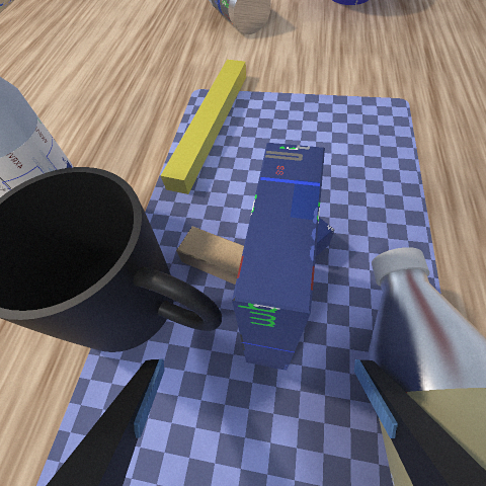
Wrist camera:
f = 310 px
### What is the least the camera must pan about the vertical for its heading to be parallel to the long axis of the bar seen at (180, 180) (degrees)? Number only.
22

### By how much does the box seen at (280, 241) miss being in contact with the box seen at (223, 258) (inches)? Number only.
0.3

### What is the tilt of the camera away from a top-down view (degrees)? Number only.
31

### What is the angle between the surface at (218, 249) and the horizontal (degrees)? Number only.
0

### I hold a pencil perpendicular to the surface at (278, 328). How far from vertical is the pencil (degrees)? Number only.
90

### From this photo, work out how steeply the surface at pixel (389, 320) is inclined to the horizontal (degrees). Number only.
62

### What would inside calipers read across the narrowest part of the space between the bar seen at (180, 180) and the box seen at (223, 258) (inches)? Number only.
1.9

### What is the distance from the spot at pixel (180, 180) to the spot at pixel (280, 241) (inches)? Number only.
6.7

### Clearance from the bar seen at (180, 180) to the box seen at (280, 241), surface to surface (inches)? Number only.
3.6

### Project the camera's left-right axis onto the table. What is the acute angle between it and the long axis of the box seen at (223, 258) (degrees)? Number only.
26

